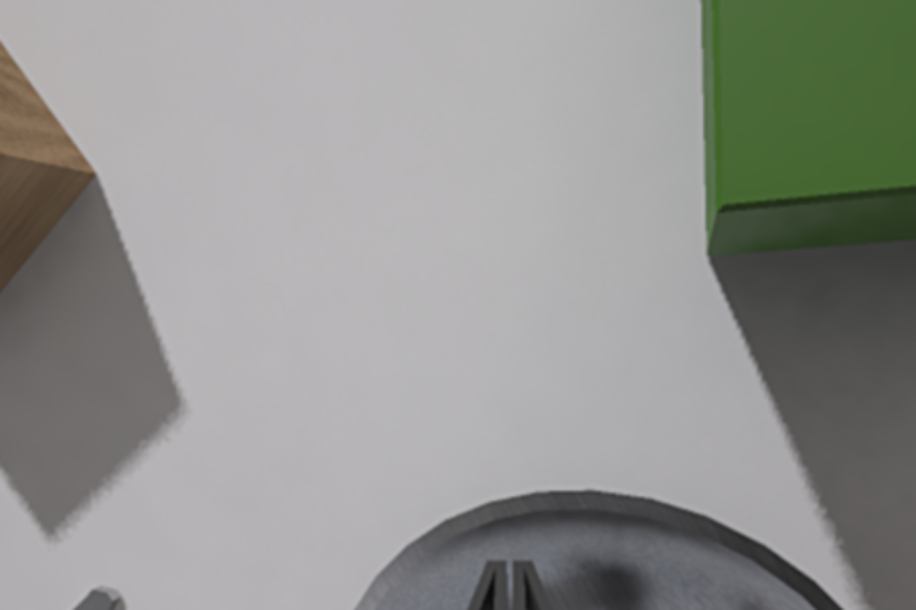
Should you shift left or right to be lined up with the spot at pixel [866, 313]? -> right
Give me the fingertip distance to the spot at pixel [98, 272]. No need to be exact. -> 0.12 m
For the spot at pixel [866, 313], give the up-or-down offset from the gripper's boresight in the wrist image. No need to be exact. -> up: 0.03 m
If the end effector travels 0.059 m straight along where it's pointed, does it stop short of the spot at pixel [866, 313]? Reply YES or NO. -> NO
